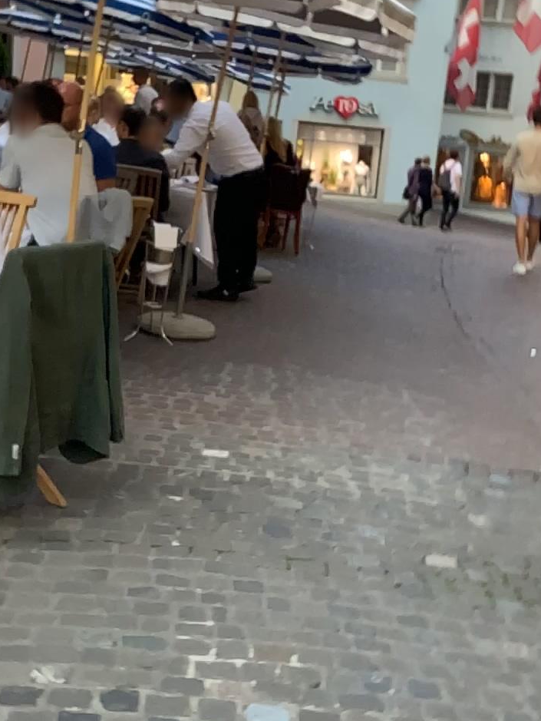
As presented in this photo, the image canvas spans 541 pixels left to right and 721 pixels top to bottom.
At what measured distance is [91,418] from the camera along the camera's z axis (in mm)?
4066

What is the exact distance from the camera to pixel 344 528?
4.16m

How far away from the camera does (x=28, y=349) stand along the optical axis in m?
3.71

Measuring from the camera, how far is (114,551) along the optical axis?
145 inches

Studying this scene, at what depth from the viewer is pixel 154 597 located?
3.38 m

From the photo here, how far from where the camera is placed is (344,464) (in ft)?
16.0
